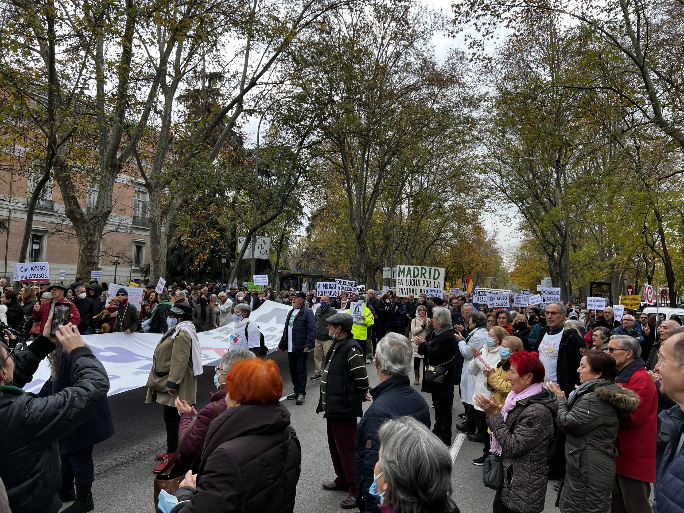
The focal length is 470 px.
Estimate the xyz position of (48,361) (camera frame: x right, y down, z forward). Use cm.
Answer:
(-309, 110, 499)

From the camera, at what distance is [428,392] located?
6.42 m

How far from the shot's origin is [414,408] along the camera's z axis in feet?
10.6

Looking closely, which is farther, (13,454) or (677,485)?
(13,454)

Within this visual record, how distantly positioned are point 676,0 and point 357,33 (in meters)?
10.6

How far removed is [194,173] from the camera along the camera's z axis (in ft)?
51.4

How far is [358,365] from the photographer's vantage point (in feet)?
15.5

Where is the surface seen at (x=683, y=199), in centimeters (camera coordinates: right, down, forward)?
(1607, -269, 2230)

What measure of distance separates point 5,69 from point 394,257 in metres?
49.0

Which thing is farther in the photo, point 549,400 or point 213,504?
point 549,400

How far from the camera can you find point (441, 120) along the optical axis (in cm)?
2145

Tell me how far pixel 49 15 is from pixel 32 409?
10.7 m

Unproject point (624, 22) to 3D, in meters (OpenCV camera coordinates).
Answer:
(6.87, -5.68, 11.52)

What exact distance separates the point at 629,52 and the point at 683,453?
12.6m

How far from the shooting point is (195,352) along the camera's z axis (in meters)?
5.43

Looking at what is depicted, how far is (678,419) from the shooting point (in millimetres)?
2391

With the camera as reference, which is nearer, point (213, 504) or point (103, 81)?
point (213, 504)

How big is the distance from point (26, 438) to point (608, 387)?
11.8ft

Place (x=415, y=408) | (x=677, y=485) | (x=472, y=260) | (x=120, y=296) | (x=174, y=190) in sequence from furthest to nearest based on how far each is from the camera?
(x=472, y=260) > (x=174, y=190) > (x=120, y=296) > (x=415, y=408) > (x=677, y=485)

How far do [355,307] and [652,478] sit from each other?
752 centimetres

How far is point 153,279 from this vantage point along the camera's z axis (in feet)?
53.8

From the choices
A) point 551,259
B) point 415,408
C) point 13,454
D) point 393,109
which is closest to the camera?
point 13,454

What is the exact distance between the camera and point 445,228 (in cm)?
4772
